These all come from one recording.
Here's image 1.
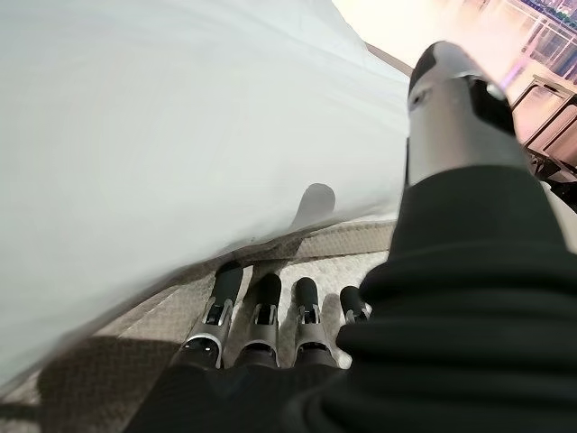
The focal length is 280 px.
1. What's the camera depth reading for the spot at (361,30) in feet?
Approximately 8.4 ft.
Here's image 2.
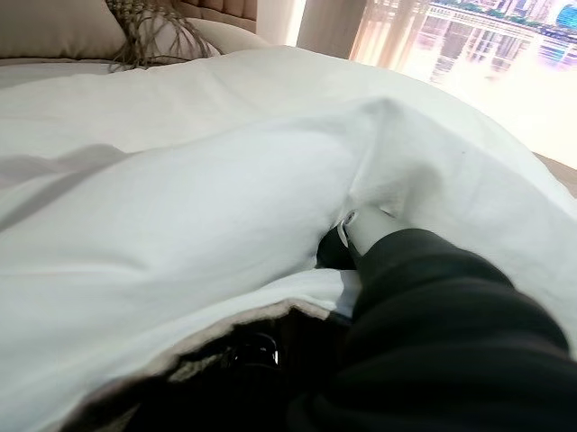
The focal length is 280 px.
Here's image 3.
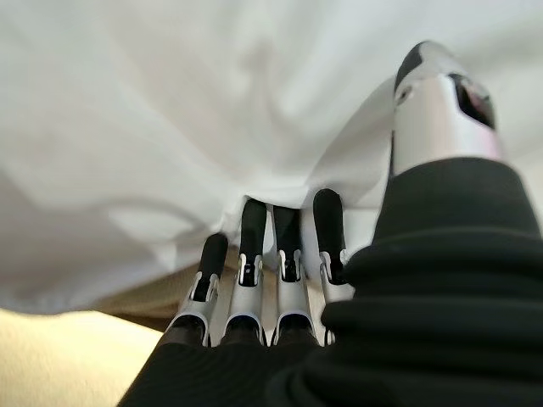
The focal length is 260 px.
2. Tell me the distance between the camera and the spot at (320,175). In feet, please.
Approximately 0.4 ft.
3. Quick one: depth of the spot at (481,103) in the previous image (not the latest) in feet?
Approximately 8.1 ft.
